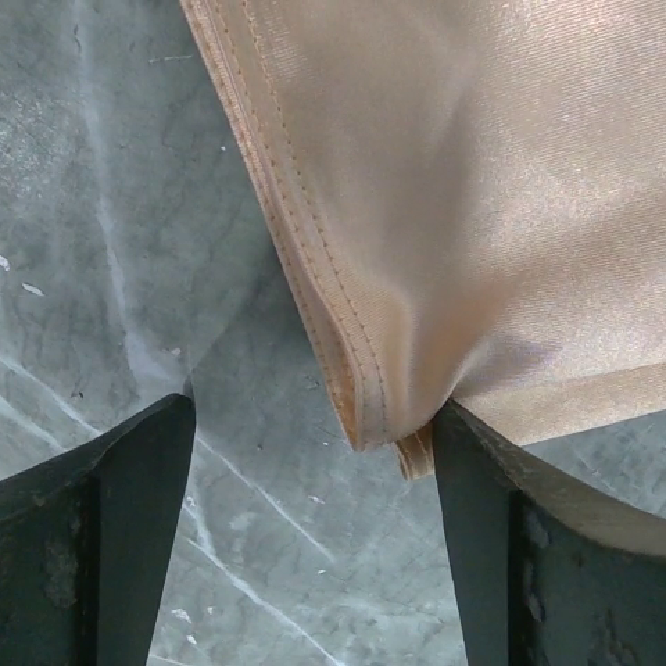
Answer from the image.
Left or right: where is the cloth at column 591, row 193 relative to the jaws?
right
